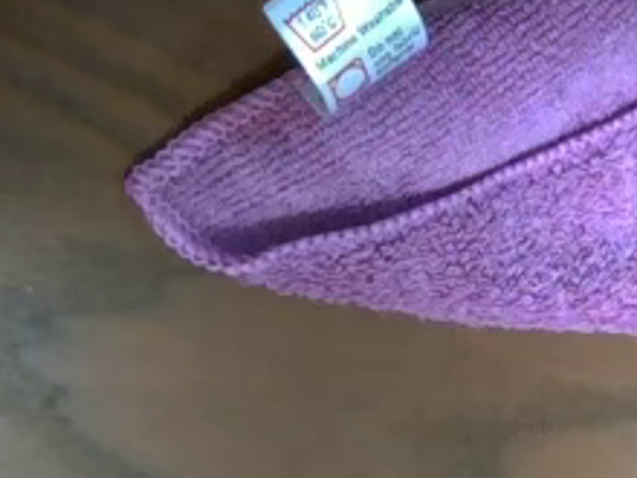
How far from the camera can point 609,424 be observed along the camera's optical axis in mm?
236

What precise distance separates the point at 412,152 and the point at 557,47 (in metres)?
0.034

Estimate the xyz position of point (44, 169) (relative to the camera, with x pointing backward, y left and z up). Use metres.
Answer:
(-0.166, 0.044, 0.011)

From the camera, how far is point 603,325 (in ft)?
0.719

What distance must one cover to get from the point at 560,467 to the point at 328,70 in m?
0.133

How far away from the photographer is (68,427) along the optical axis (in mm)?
184

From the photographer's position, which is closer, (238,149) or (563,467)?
(238,149)

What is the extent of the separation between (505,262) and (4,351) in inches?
3.92

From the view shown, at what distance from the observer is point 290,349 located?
194 millimetres

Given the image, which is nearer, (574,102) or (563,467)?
(574,102)

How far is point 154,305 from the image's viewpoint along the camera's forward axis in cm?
18.1

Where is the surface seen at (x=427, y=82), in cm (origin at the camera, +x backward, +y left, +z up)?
(-17.4, -2.0, 2.8)

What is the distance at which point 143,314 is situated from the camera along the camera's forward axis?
18.1cm

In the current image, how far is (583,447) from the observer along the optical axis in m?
0.236

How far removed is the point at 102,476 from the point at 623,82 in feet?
0.432

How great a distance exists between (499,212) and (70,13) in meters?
0.088

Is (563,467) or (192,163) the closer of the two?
(192,163)

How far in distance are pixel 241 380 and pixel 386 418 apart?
0.036m

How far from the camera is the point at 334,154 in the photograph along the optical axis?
17.5cm

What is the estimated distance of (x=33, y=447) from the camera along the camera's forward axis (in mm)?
182

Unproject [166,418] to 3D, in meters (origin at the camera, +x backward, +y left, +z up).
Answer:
(-0.190, 0.030, -0.036)
